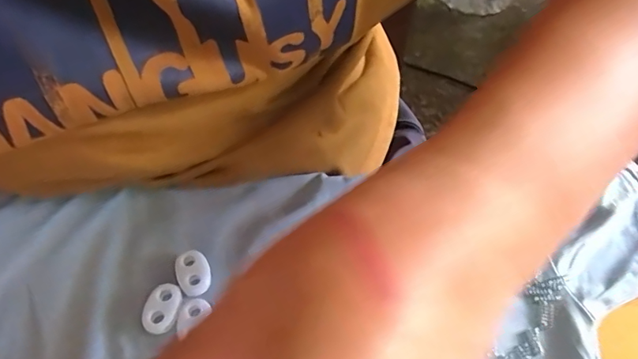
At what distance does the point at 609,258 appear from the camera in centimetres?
23.4

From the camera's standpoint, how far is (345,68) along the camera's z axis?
27.4 centimetres

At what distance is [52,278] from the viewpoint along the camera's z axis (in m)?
0.22

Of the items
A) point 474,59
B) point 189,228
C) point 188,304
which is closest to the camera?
point 188,304

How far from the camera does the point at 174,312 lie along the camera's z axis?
0.689ft

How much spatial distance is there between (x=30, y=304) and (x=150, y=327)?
58 millimetres

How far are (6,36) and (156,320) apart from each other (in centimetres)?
12.5

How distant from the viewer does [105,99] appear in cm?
18.0

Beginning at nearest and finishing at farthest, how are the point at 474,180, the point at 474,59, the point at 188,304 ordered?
1. the point at 474,180
2. the point at 188,304
3. the point at 474,59

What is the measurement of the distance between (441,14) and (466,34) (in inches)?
4.11

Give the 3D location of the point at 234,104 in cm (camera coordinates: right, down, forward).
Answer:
(-3.9, -3.5, 22.1)

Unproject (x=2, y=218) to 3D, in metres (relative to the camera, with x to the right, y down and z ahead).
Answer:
(-0.159, 0.020, 0.237)

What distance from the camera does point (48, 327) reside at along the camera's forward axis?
207mm

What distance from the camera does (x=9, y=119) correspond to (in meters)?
0.17

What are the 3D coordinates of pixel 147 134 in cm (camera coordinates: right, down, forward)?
(-7.6, -2.0, 20.9)

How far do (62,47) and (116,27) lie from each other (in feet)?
0.07

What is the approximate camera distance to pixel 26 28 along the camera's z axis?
16.2 cm

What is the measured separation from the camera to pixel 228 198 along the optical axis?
24.7 centimetres

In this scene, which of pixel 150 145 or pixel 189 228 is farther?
pixel 189 228

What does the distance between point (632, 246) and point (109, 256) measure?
259 millimetres

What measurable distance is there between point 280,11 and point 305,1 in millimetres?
11

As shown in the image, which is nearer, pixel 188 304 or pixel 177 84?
pixel 177 84

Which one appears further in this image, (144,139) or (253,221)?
(253,221)
